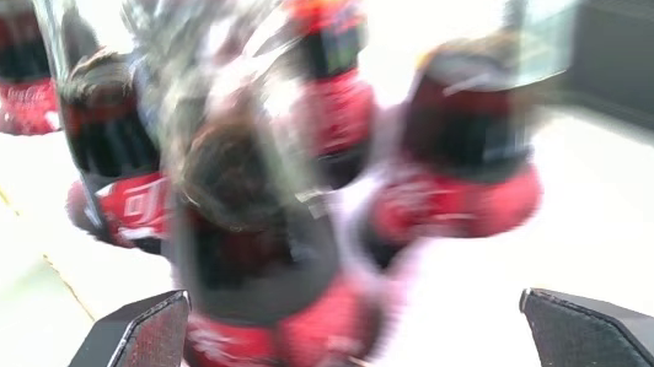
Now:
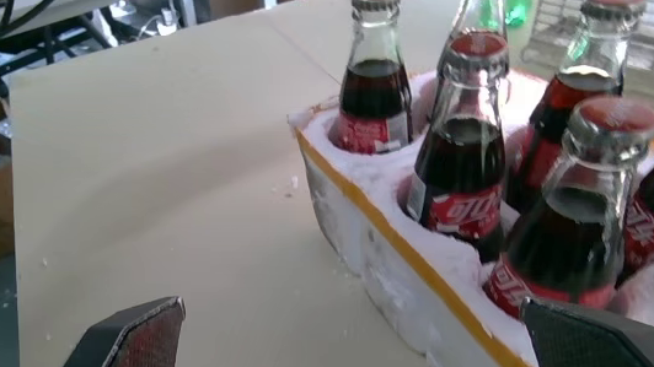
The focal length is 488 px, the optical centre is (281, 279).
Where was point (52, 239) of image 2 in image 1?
out of view
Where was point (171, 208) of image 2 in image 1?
out of view
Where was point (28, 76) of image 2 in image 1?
out of view
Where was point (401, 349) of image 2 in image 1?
out of view
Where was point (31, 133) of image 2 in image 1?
out of view
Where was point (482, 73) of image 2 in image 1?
out of view
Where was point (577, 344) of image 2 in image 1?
on the gripper
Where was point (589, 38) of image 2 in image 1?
out of view
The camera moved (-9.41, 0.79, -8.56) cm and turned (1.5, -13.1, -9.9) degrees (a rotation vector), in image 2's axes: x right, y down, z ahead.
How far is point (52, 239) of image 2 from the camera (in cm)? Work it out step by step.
Match in image 1: out of view, so can't triangulate
Depth: about 45.3 cm
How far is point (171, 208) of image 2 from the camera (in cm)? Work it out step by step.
Match in image 1: out of view, so can't triangulate
Depth: about 46.5 cm
